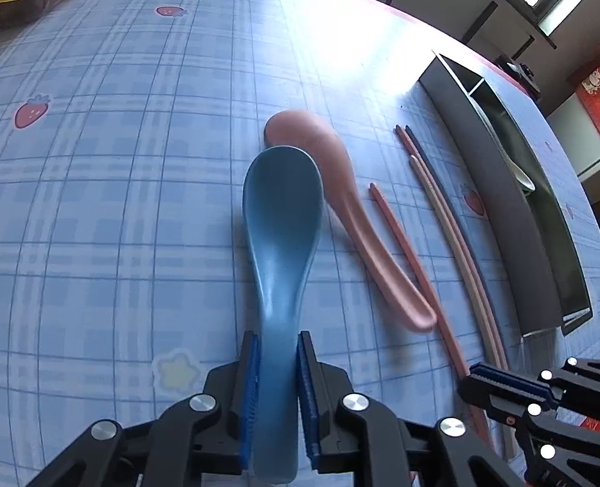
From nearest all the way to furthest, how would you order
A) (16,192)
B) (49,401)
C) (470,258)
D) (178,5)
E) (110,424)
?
(110,424) → (49,401) → (16,192) → (470,258) → (178,5)

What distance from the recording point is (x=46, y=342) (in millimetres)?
94

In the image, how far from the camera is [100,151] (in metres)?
0.137

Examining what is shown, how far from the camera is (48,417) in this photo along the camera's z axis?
0.081 meters

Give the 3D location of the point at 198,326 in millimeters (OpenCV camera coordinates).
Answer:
(-41, 34, 122)

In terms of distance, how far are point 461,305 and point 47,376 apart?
0.730ft

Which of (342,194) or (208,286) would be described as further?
(342,194)

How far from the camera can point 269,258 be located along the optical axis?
0.434 feet

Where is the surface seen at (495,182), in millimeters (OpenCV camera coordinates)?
(159, -52, 220)

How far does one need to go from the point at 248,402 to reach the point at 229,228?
86 mm

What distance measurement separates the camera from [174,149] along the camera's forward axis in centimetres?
15.3

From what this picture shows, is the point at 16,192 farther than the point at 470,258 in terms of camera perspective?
No

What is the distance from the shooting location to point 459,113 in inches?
9.78

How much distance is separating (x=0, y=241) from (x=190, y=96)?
0.136 metres

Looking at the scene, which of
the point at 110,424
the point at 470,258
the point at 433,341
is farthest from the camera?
the point at 470,258

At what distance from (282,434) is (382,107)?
23.8cm

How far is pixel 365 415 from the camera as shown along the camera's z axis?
71 millimetres

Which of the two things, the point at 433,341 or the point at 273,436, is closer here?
the point at 273,436

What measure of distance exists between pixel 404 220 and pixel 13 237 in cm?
21.5

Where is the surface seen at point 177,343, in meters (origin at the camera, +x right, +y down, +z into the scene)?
(-0.049, 0.040, 0.116)

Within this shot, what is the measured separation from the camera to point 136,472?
0.056 metres

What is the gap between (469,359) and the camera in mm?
166

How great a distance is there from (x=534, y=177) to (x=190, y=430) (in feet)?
1.130
